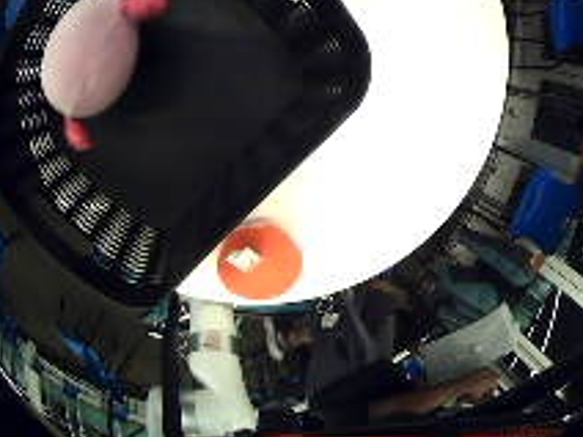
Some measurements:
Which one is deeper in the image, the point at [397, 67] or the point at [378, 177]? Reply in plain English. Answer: I'd go with the point at [378, 177].
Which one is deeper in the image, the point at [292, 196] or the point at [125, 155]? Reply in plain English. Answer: I'd go with the point at [292, 196].
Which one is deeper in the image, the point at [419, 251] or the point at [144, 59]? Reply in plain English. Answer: I'd go with the point at [419, 251].
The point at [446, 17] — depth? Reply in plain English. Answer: That's 17.9cm.
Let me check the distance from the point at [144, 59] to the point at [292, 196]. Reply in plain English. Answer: Looks like 27.7cm.
